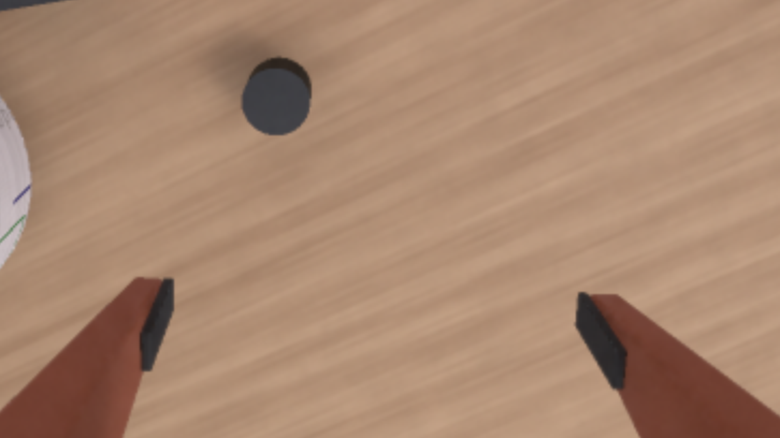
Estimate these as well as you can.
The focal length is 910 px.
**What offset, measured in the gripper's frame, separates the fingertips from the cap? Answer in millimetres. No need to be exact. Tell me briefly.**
The cap is 21mm left, 16mm up and 93mm forward.

